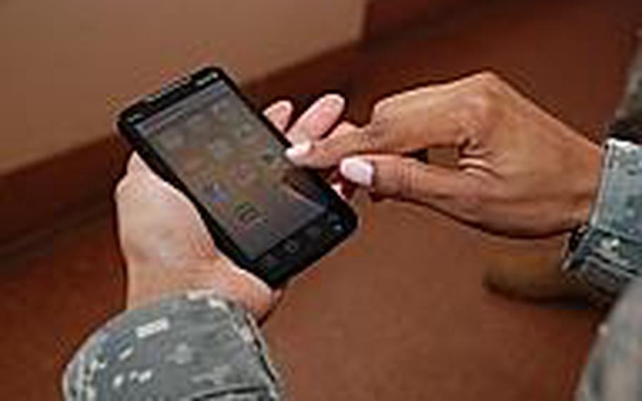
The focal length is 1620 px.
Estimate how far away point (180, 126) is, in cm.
82.2
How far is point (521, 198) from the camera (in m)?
0.791
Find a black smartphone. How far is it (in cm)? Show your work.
Position in the image: (238, 175)
Opposite edges: (152, 94), (321, 255)
Size in pixels = sqrt((321 - 152)**2 + (255 - 94)**2) = 233 px
Real size ~ 11.8 cm
Depth = focal length * real size / size in pixels = 1620 * 11.8 / 233 = 82.0 cm
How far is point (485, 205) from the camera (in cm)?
79.6
